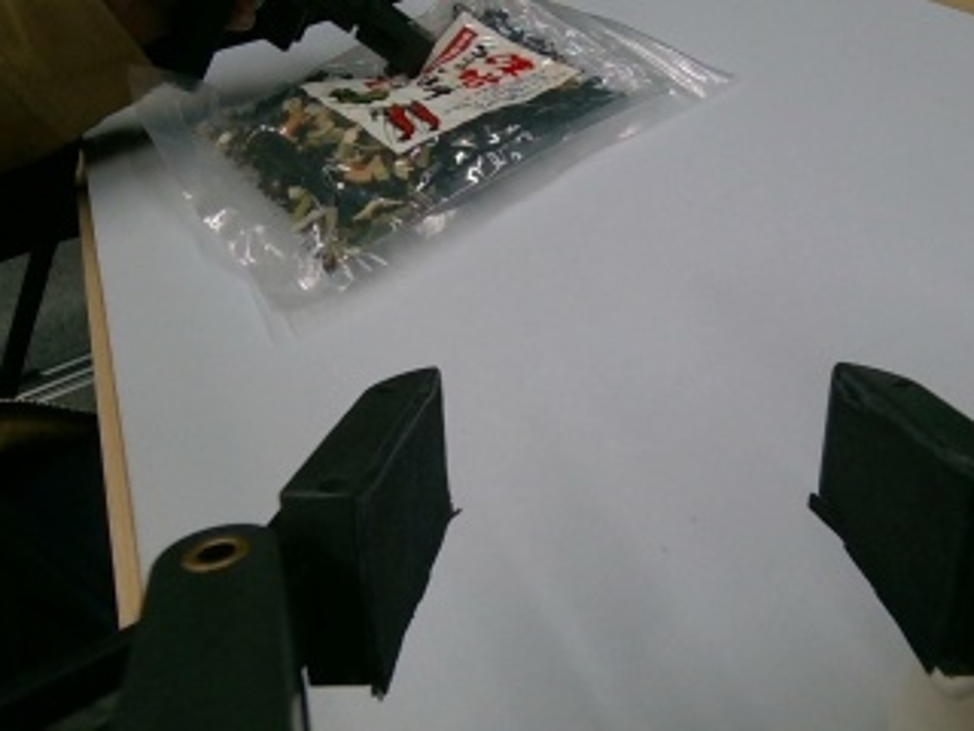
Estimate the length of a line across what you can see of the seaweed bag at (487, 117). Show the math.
Real size ≈ 28.2 cm
Endpoints: (196, 206), (682, 58)
Size in the image = √((682 − 196)² + (206 − 58)²) = 508 px
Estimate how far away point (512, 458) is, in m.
0.22
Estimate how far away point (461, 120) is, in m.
0.33
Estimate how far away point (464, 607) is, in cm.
18.9
